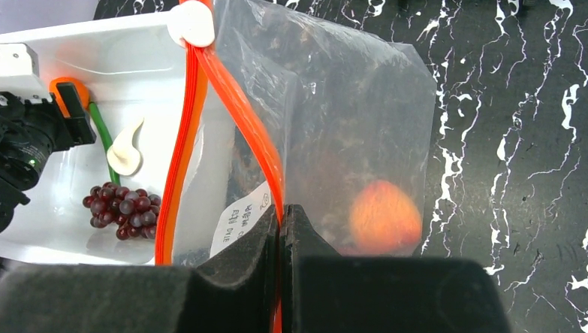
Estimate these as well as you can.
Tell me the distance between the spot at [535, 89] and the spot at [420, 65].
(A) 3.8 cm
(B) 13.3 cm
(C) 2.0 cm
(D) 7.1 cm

(B)

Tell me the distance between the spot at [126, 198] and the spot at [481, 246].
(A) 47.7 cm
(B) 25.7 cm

(A)

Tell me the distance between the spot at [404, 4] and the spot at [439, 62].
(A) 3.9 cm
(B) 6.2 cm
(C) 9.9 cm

(C)

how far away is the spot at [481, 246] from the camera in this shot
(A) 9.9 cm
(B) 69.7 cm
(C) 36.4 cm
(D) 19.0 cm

(C)

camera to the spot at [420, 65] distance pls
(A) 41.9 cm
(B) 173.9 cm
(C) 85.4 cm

(A)

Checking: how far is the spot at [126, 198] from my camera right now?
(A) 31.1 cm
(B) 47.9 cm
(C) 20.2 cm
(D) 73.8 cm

(B)

